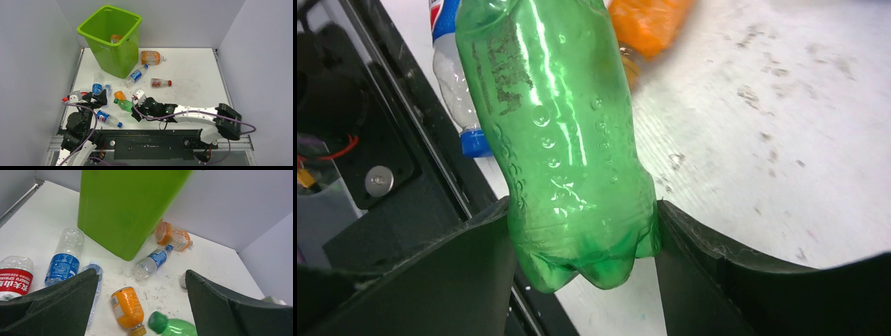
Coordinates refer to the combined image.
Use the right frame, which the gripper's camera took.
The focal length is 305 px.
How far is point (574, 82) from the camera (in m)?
0.098
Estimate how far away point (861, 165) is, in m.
0.229
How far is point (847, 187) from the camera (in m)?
0.228
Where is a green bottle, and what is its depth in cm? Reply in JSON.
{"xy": [563, 139], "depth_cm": 9.8}
